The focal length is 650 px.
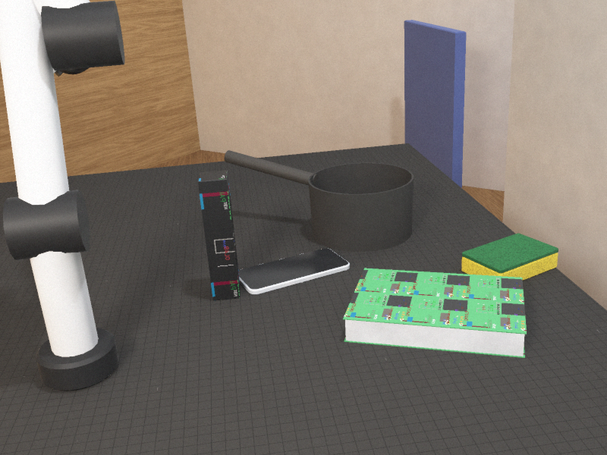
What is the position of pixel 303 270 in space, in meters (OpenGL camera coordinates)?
(-0.001, -0.062, -0.947)

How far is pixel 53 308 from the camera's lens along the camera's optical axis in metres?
0.695

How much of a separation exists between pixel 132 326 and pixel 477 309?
433mm

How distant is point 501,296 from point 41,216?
0.530 meters

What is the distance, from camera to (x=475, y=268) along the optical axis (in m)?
0.901

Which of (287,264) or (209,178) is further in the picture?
(287,264)

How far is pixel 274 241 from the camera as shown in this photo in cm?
107.5

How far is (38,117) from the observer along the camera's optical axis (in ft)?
2.177

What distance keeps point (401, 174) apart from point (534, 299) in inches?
13.28

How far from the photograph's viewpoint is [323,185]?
3.668 ft

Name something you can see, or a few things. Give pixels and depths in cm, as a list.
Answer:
- box [219,234]: 85.8 cm
- pot [350,211]: 99.1 cm
- phone [291,271]: 94.7 cm
- book [438,312]: 76.5 cm

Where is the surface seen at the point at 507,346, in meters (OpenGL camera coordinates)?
(0.227, -0.132, -0.723)

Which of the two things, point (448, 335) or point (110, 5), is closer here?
point (110, 5)

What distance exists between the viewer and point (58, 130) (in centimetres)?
68.3

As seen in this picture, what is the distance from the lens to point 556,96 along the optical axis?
54.37 inches

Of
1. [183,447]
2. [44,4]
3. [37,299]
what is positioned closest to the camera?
[183,447]

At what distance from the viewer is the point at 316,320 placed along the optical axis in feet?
2.712

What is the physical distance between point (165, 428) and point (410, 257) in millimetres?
476
